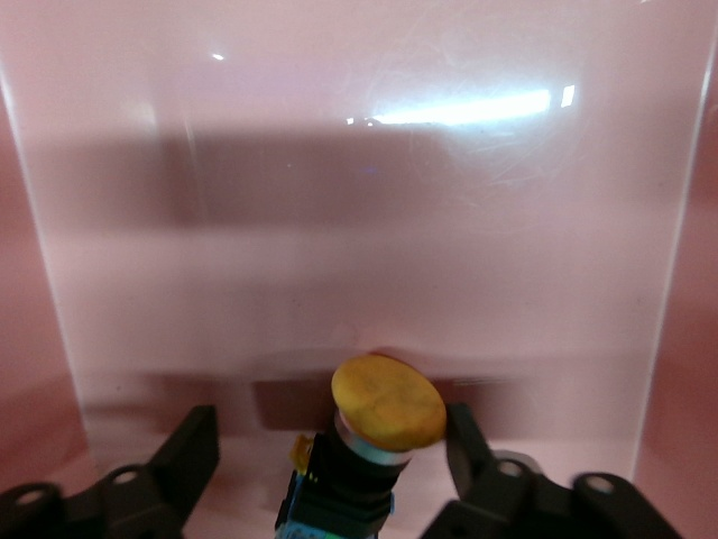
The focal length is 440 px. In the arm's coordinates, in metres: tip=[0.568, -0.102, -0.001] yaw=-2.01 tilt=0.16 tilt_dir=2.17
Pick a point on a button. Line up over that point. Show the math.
Button: pixel (387, 403)
Going straight down, the gripper lands at: (333, 429)
Error right in the image ≈ 0.021 m
Error up in the image ≈ 0.021 m
Image right, in the arm's axes = (cos(yaw), sin(yaw)) = (cos(-2.01), sin(-2.01)) = (-0.425, -0.905)
Image up, in the arm's axes = (-sin(yaw), cos(yaw)) = (0.905, -0.425)
Move = error right * image right + error up * image up = 0.021 * (-0.425, -0.905) + 0.021 * (0.905, -0.425) = (0.010, -0.028) m
Target = tip + move = (0.568, -0.102) + (0.010, -0.028) = (0.578, -0.130) m
Length of the move = sqrt(0.010^2 + (-0.028)^2) = 0.030 m
Lined up to begin with (within 0.02 m)? 0.030 >= 0.02, so no
